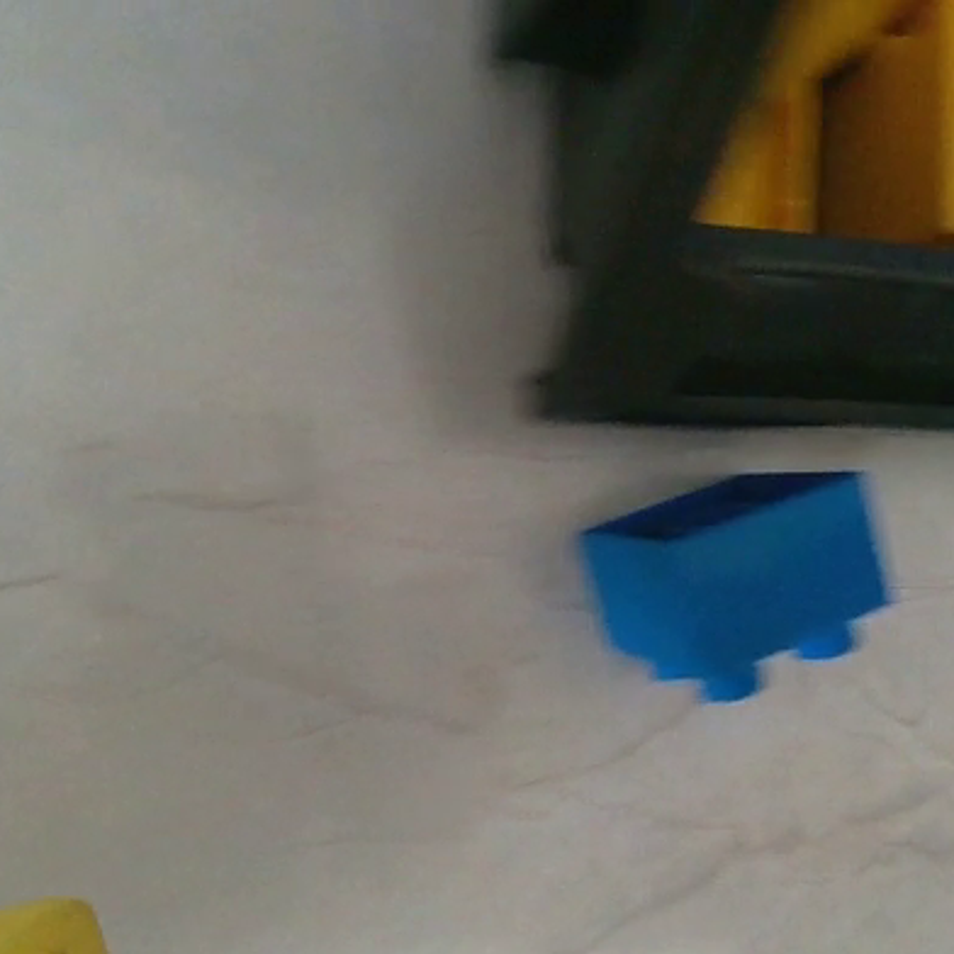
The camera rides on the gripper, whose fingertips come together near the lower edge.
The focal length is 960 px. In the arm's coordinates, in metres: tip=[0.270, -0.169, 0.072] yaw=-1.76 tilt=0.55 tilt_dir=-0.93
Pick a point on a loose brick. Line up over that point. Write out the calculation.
Loose brick: at (738, 575)
Spot straight below the gripper: (440, 803)
Gap right in the picture ~ 0.031 m
Gap up in the picture ~ 0.035 m
Picture right, in the arm's axes = (cos(yaw), sin(yaw)) = (cos(-1.76), sin(-1.76)) = (-0.188, -0.982)
Picture up, in the arm's axes = (-sin(yaw), cos(yaw)) = (0.982, -0.188)
Move = gap right * picture right + gap up * picture up = 0.031 * (-0.188, -0.982) + 0.035 * (0.982, -0.188) = (0.029, -0.037) m
Target = tip + move = (0.270, -0.169) + (0.029, -0.037) = (0.299, -0.206) m
Length of the move = sqrt(0.029**2 + (-0.037)**2) = 0.047 m
Lined up already (within 0.02 m)? 0.047 >= 0.02, so no
